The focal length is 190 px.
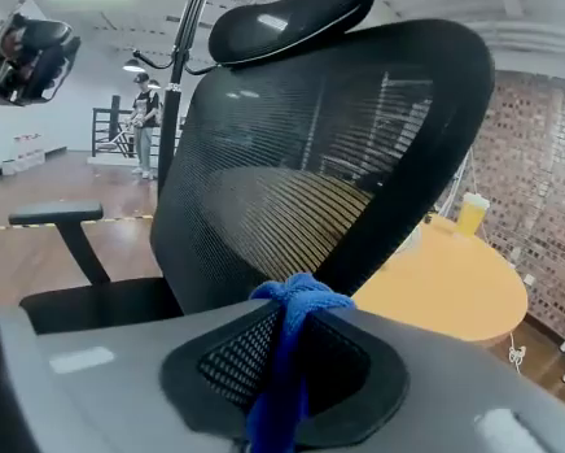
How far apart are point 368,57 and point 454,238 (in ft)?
2.142

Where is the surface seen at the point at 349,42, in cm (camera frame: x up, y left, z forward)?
(18.2, -6.6, 13.8)

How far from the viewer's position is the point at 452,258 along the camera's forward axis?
408 millimetres

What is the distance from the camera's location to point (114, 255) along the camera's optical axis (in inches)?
46.23

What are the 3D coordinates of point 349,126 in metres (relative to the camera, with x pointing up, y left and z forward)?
(0.080, -0.054, 0.140)

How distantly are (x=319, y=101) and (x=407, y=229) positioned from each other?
0.448 feet

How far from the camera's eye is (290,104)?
0.185m

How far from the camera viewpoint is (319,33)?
15.2cm

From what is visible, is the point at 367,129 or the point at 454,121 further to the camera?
the point at 367,129

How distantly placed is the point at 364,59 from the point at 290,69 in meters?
0.092

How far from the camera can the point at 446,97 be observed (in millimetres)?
90

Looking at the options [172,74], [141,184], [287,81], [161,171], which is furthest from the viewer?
[141,184]

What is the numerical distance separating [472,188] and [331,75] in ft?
8.332

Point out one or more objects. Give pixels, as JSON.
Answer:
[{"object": "blue cloth", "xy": [276, 393]}, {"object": "round yellow table", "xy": [458, 278]}, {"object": "headrest", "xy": [296, 11]}]

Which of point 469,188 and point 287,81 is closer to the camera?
point 287,81

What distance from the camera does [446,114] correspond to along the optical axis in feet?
0.299

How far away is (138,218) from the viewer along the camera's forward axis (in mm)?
1671

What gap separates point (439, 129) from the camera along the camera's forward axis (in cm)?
10.6
